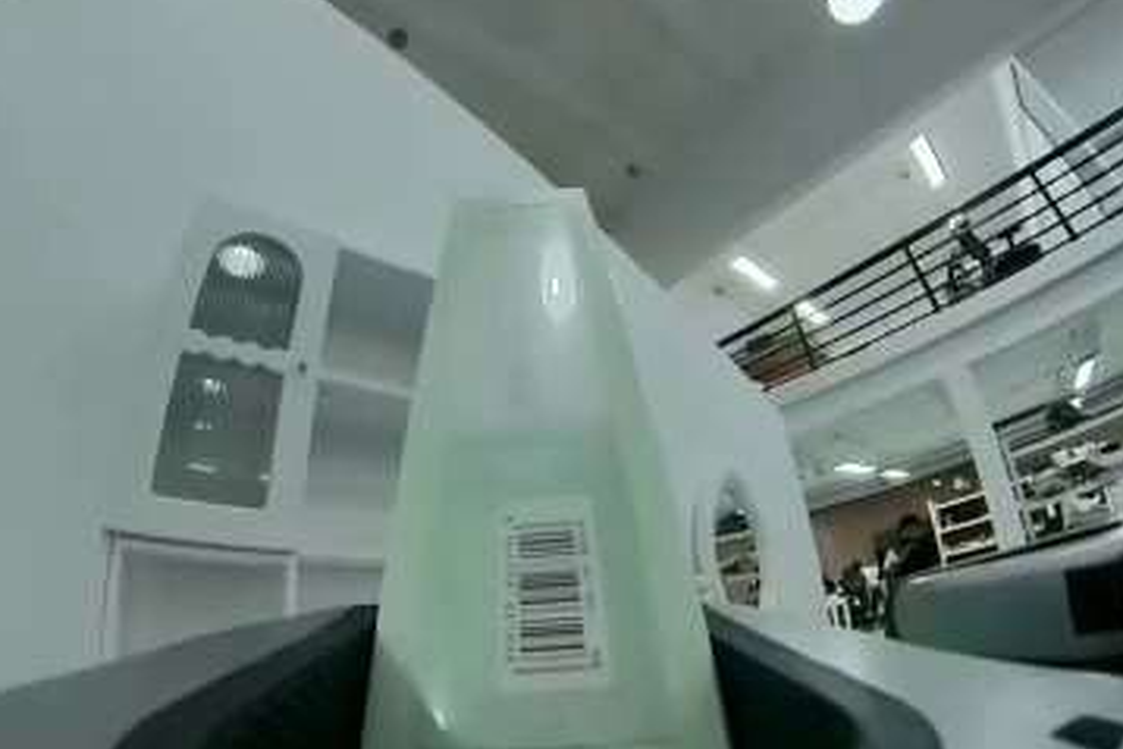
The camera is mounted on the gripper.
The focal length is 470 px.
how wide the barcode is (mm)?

20

